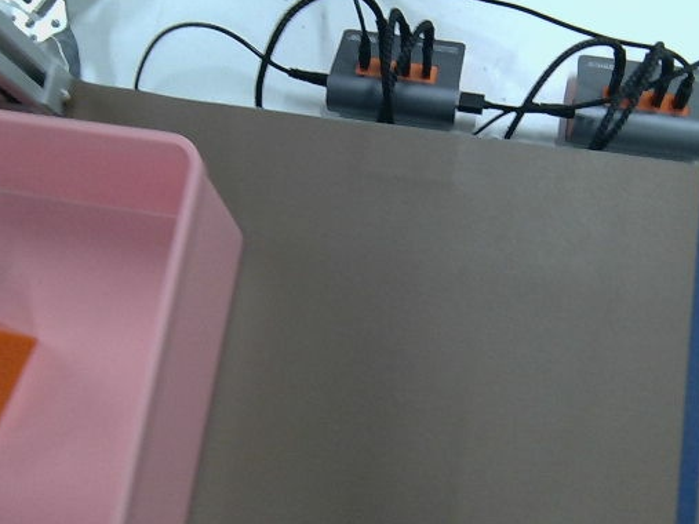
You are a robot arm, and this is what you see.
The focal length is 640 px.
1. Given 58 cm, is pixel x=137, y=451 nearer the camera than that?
yes
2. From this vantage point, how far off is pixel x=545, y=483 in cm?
31.5 cm
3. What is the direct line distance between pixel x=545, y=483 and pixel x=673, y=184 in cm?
17.5 cm
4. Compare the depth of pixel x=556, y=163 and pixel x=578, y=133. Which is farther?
pixel x=578, y=133
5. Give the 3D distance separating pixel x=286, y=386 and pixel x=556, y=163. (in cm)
19.3 cm
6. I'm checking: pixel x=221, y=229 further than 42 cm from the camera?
no
